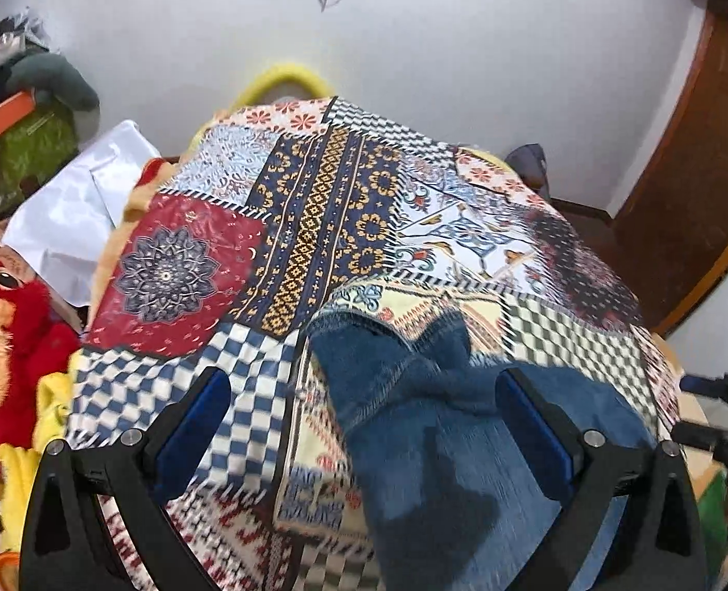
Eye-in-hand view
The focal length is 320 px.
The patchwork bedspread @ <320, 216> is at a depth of 37.1 cm.
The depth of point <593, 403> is 17.5 cm.
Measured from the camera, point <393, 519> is 15.5 cm away.
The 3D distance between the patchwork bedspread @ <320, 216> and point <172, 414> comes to 32.4 cm.
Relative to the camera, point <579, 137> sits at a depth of 127.9 cm.
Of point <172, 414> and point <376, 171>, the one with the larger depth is point <376, 171>.
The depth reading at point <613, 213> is 169.6 cm.
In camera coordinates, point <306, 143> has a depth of 42.0 cm.
